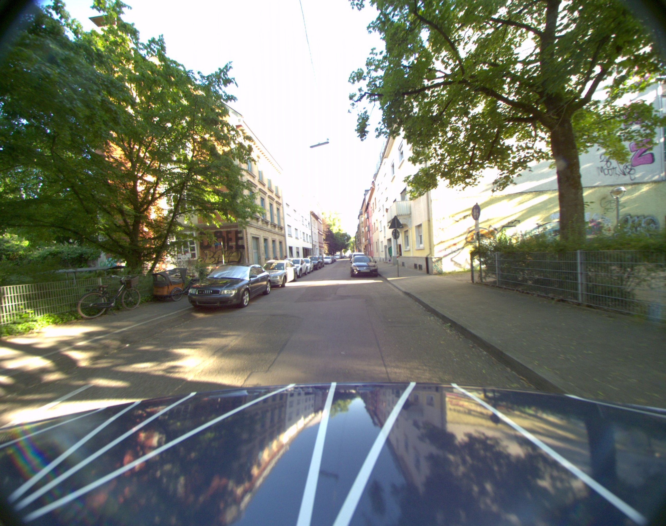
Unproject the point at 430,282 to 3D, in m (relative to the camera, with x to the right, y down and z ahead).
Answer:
(4.65, 0.82, 11.32)

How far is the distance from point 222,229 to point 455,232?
15.3 m

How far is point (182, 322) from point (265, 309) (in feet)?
7.69

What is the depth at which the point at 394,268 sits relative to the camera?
21.8m

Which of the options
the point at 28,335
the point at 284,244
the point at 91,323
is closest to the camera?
the point at 28,335

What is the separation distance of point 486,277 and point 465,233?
17.2ft

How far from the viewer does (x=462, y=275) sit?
12.1 metres

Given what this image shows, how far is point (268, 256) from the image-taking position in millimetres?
21888

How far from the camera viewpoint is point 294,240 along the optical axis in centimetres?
3219

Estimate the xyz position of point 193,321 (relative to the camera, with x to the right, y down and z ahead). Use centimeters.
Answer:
(-419, 166, 695)

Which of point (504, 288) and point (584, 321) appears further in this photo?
point (504, 288)

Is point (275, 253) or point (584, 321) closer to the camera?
point (584, 321)

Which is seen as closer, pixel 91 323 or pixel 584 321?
pixel 584 321

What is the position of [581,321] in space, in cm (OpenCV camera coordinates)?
(470, 106, 446)

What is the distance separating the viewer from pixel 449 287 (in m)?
9.47

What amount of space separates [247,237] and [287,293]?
8316 millimetres

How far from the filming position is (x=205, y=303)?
696 cm

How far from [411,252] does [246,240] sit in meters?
12.2

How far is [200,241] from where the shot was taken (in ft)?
56.6

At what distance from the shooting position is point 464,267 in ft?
40.2

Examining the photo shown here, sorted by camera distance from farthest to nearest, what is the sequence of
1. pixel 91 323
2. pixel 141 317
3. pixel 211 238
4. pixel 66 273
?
pixel 211 238 → pixel 66 273 → pixel 141 317 → pixel 91 323

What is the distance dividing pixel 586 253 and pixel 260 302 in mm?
9410

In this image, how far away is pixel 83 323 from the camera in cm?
624
